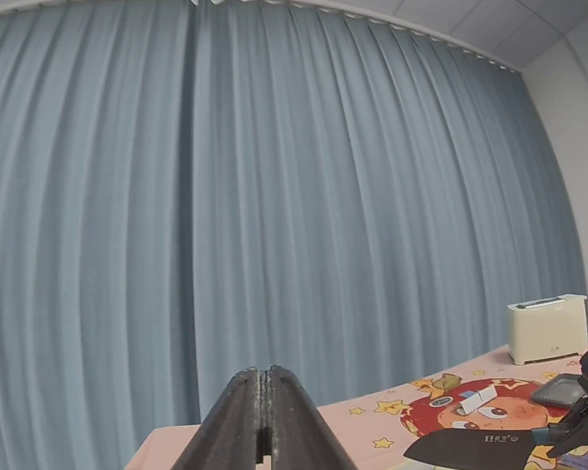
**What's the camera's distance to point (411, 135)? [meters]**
Roughly 1.62 meters from the viewpoint.

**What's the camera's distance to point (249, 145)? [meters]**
Roughly 1.27 meters from the viewpoint.

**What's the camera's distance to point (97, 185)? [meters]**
Roughly 1.03 meters from the viewpoint.

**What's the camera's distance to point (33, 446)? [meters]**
Roughly 0.74 meters from the viewpoint.

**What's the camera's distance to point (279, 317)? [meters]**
Roughly 1.18 meters from the viewpoint.

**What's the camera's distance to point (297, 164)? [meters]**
Roughly 1.35 meters from the viewpoint.

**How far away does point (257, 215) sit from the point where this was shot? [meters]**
1.22 meters or so.

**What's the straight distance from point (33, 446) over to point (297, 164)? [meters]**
1.74 meters

